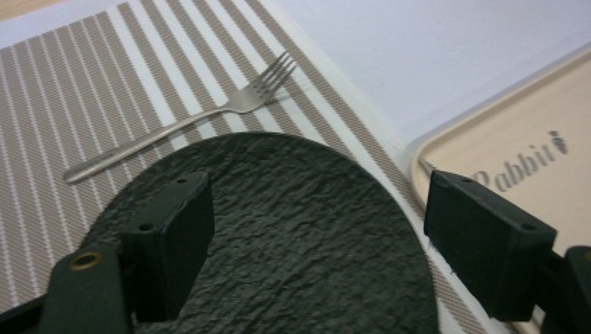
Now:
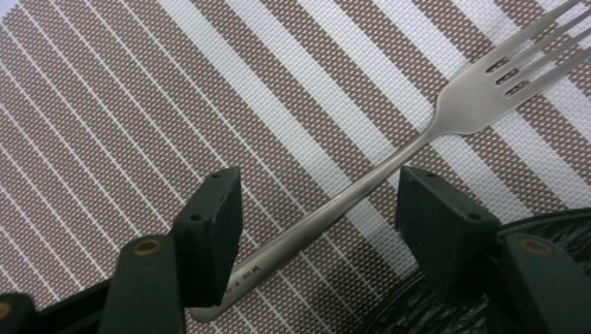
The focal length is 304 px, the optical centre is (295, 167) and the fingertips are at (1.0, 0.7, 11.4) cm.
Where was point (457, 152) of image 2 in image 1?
[234, 120]
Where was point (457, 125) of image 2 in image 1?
[236, 108]
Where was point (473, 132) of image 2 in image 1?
[243, 112]
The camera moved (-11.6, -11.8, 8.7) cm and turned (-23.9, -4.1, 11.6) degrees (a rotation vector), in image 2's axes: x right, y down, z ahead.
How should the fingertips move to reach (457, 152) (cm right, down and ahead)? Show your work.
Match in image 1: (234, 120)
Lens distortion: small
With the camera's turn undone = (234, 120) rotated by (23.9, 4.1, -11.6) degrees = (225, -11)
Shift in x = 225 - 457 = -232 px
Pixels from centre = 225 - 295 = -70 px
Depth = (focal length * move right - pixels from centre * move ahead) / shift = (304 * (-11.6) - (-70) * 8.7) / (-232) = (-3526.4 - (-609)) / (-232) = -2917.4 / (-232) = 12.6 cm
Right of the camera = (x - centre x) * depth / focal length = (457 - 295) * 12.6 / 304 = 6.7 cm
Down from the camera = (y - centre y) * depth / focal length = (152 - 167) * 12.6 / 304 = -0.6 cm
From the fingertips = (right, down, depth) - fingertips = (6.7, -0.6, 12.6) - (1.0, 0.7, 11.4) = (5.7, -1.3, 1.2) cm
Would the fingertips close on that exact spot? no
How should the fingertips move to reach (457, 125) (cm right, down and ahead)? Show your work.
Match in image 1: (236, 108)
Lens distortion: small
With the camera's turn undone = (236, 108) rotated by (23.9, 4.1, -11.6) degrees = (223, -27)
Shift in x = 223 - 457 = -234 px
Pixels from centre = 223 - 295 = -72 px
Depth = (focal length * move right - pixels from centre * move ahead) / shift = (304 * (-11.6) - (-72) * 8.7) / (-234) = (-3526.4 - (-626.4)) / (-234) = -2900 / (-234) = 12.4 cm
Right of the camera = (x - centre x) * depth / focal length = (457 - 295) * 12.4 / 304 = 6.6 cm
Down from the camera = (y - centre y) * depth / focal length = (125 - 167) * 12.4 / 304 = -1.7 cm
From the fingertips = (right, down, depth) - fingertips = (6.6, -1.7, 12.4) - (1.0, 0.7, 11.4) = (5.6, -2.4, 1.0) cm
Would the fingertips close on that exact spot? no
